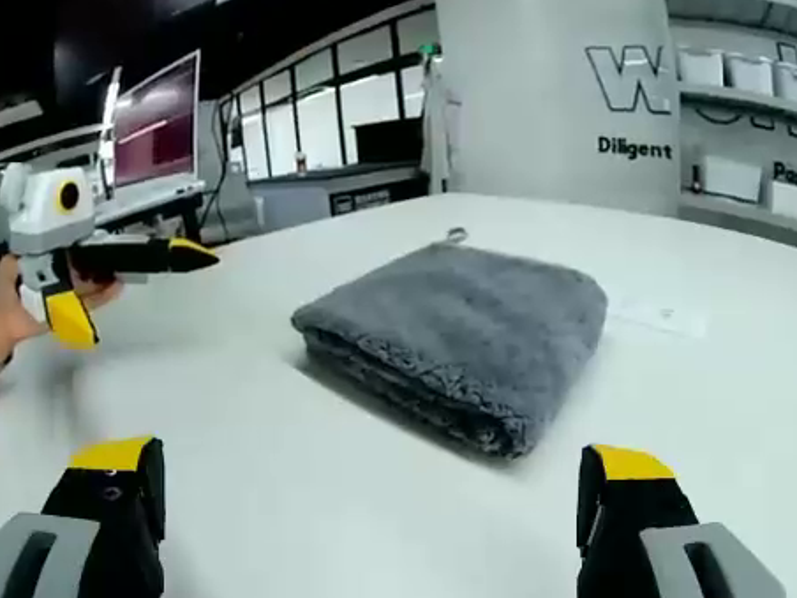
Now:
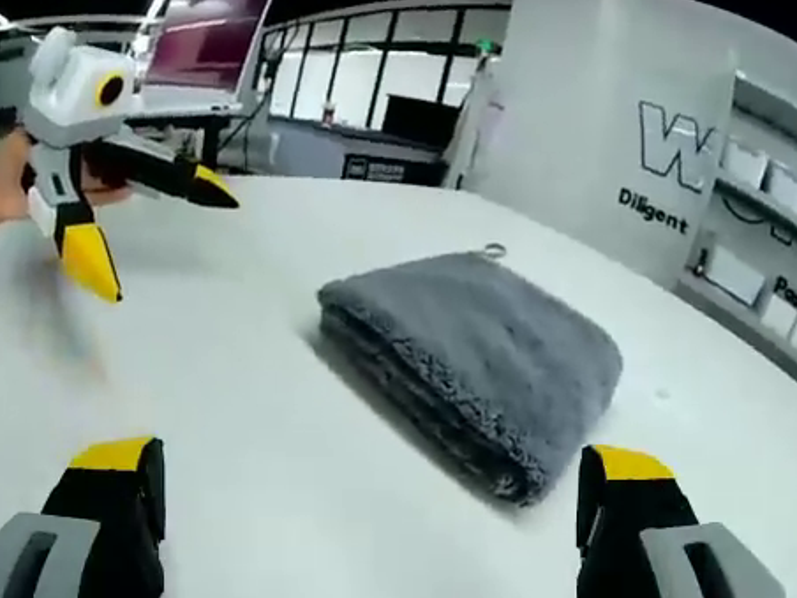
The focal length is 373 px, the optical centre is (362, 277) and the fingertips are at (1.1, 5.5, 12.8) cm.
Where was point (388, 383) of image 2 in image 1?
[366, 379]
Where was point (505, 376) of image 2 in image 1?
[461, 340]
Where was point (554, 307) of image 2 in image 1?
[518, 266]
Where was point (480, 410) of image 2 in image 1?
[441, 375]
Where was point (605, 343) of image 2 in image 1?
[579, 282]
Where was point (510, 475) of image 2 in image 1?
[490, 429]
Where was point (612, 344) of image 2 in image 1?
[588, 281]
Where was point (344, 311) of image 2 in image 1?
[315, 329]
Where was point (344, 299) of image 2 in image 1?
[310, 318]
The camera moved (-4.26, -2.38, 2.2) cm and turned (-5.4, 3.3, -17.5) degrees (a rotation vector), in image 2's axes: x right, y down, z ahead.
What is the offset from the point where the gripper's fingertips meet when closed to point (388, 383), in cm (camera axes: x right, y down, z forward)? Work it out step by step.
Match in image 1: (366, 379)
Lens distortion: small
With the camera's turn undone = (366, 379) rotated by (5.4, -3.3, 17.5) degrees = (320, 336)
Parallax in x = 320 - 388 = -68 px
Pixels from centre = 320 - 362 = -42 px
Depth = (focal length * move right - pixels from centre * move ahead) / parallax = (373 * (-4.26) - (-42) * 2.2) / (-68) = (-1588.98 - (-92.4)) / (-68) = -1496.58 / (-68) = 22.0 cm
Right of the camera ~ 1.6 cm
Down from the camera ~ 6.5 cm
From the fingertips = (right, down, depth) - fingertips = (1.6, 6.5, 22.0) - (1.1, 5.5, 12.8) = (0.5, 1.0, 9.2) cm
Would closing now pinch that exact spot? no
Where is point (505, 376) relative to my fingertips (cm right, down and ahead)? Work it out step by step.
Match in image 1: (461, 340)
Lens distortion: too large to triangulate
Depth by eye ~ 18.9 cm
Right of the camera ~ 7.8 cm
Down from the camera ~ 5.4 cm
From the fingertips = (right, down, depth) - fingertips = (7.8, 5.4, 18.9) - (1.1, 5.5, 12.8) = (6.7, -0.1, 6.1) cm
Would closing now pinch that exact spot? no
